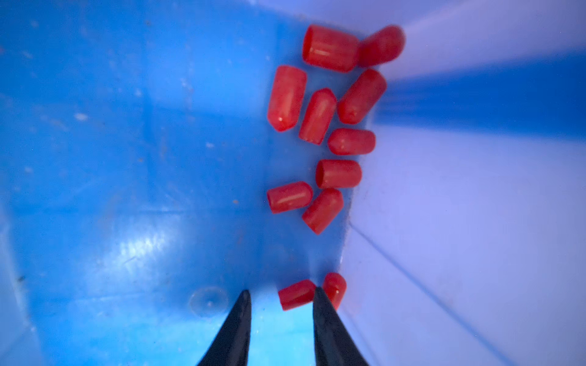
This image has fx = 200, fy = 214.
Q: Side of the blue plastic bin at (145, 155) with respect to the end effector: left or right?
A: left
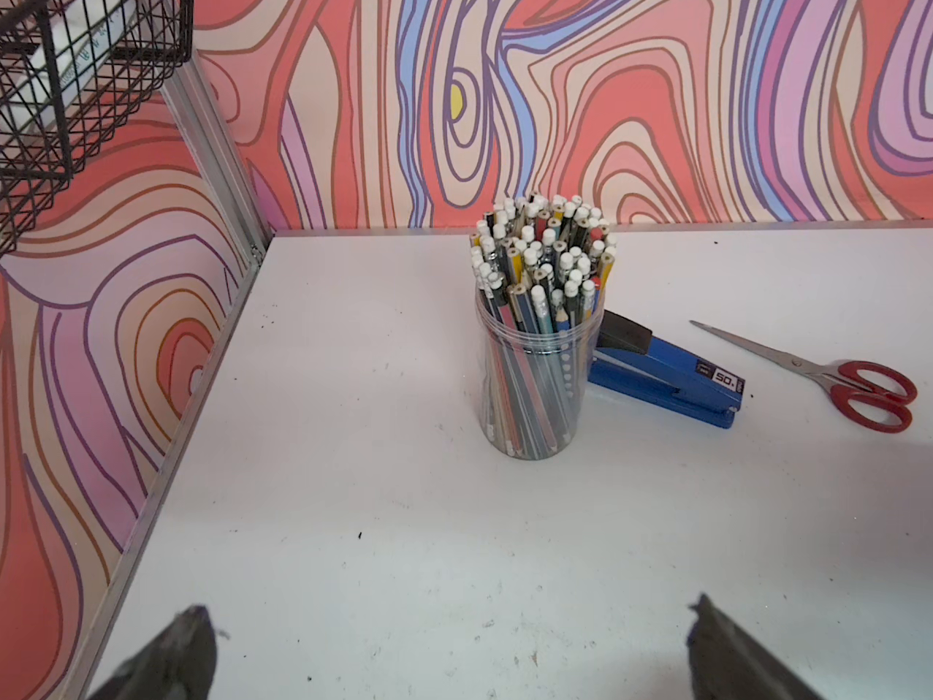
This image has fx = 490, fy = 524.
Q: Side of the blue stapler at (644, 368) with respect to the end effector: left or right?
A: right
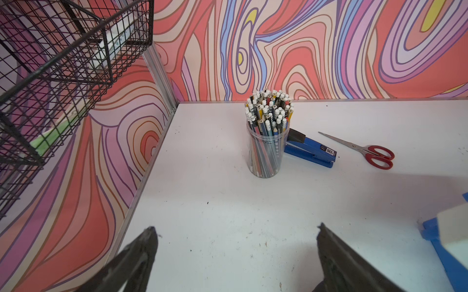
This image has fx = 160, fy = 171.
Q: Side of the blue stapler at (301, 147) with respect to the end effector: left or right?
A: right
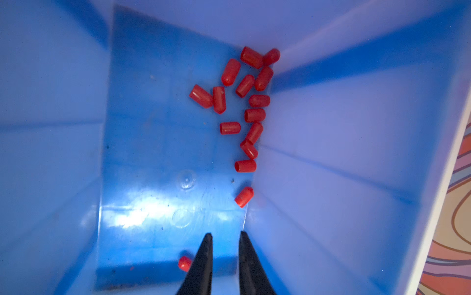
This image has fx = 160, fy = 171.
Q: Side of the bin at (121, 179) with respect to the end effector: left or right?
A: left
